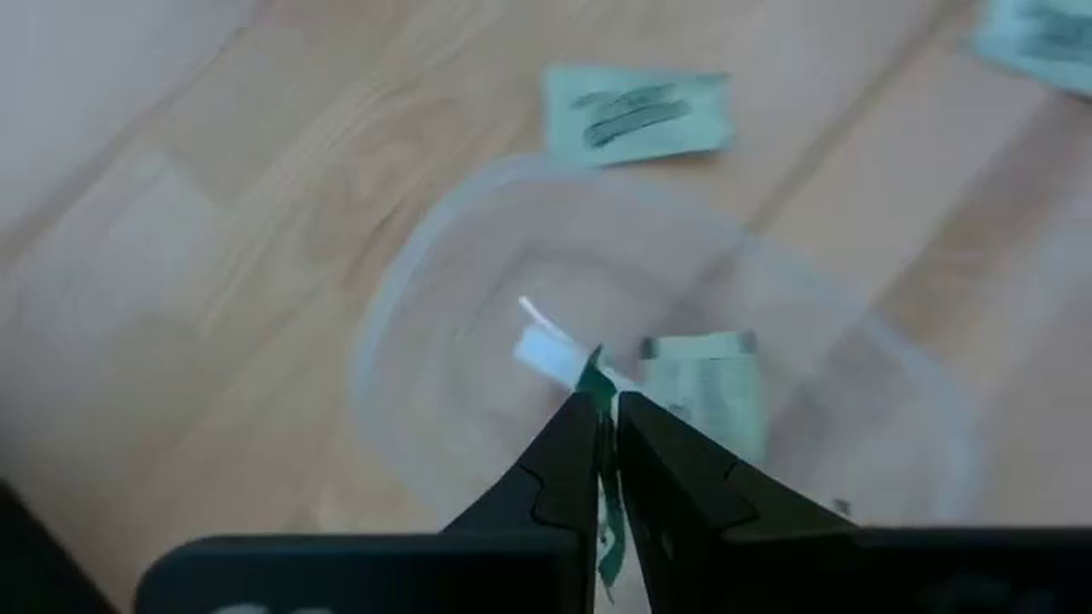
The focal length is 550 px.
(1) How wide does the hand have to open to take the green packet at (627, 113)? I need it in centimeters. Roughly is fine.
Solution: The green packet at (627, 113) measures 3 centimeters across.
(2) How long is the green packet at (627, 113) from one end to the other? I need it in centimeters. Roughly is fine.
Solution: The maximum extent of the green packet at (627, 113) is roughly 6 centimeters.
